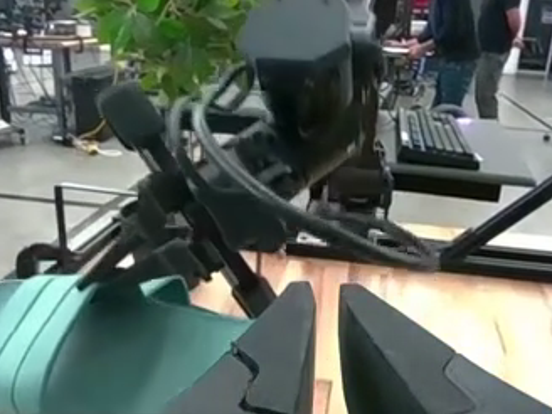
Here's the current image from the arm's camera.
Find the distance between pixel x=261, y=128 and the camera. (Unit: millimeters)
Estimated at 340 millimeters.
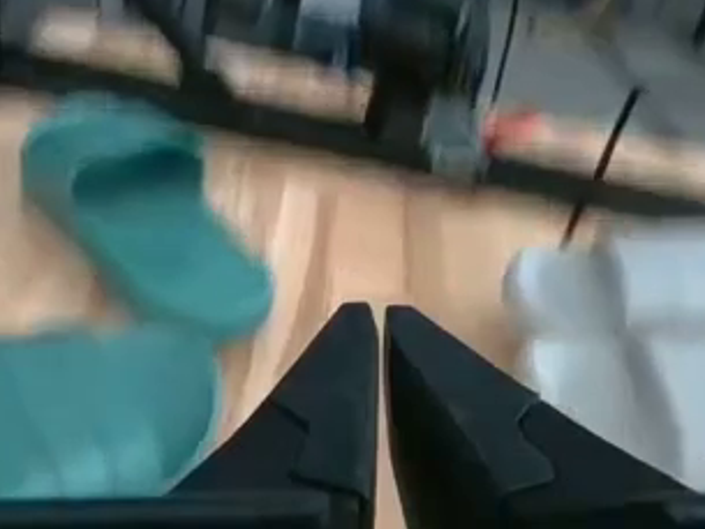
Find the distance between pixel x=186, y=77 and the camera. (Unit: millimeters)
Estimated at 612 millimeters.
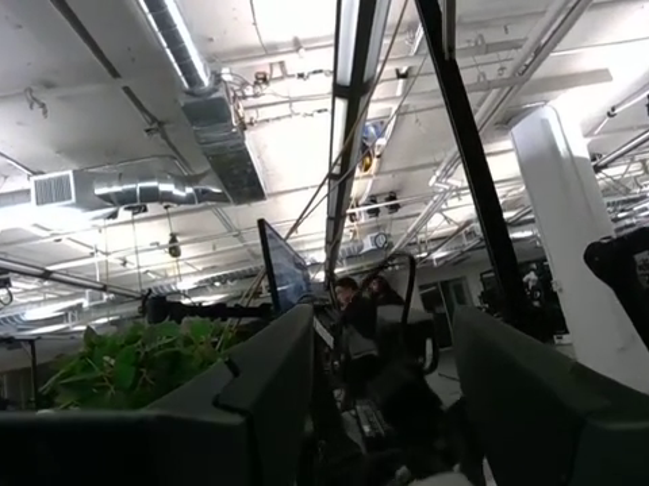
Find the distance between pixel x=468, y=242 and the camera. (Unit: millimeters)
Estimated at 4929 millimeters.
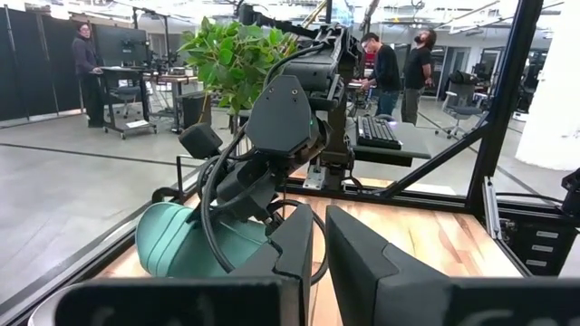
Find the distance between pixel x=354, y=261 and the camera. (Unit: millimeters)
Estimated at 70 millimeters.
